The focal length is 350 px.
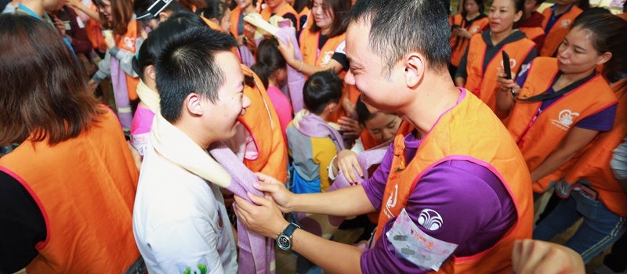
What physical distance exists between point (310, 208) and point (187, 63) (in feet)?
2.59

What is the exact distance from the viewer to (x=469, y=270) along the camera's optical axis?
3.60 feet

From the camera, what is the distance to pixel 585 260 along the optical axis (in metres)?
2.35

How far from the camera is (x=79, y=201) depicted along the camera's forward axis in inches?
50.5

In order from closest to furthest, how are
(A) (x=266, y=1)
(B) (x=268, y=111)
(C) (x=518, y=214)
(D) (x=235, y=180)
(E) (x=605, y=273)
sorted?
(C) (x=518, y=214) < (D) (x=235, y=180) < (B) (x=268, y=111) < (E) (x=605, y=273) < (A) (x=266, y=1)

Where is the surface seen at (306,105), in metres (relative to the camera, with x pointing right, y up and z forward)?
(-0.05, 0.22, 2.46)

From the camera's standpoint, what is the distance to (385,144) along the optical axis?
6.32 feet

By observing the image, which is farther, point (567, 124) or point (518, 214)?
point (567, 124)

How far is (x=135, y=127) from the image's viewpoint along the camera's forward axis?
183cm

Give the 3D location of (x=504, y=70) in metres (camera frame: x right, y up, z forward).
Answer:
(1.26, 0.44, 2.34)

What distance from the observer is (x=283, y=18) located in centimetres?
365

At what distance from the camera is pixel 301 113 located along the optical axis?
2465 millimetres

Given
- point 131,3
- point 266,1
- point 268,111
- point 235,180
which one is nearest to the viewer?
point 235,180

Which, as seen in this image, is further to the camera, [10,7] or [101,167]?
[10,7]

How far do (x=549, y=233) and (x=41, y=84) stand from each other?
316 cm

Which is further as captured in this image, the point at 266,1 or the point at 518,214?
the point at 266,1

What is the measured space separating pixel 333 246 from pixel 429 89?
2.09 ft

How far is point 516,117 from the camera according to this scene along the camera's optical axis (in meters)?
2.33

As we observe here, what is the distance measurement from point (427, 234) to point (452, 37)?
13.1 ft

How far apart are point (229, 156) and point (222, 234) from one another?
12.7 inches

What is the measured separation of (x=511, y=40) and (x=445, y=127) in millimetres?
2293

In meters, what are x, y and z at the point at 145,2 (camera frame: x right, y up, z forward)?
(-1.24, 0.99, 2.61)

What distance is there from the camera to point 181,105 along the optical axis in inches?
48.3
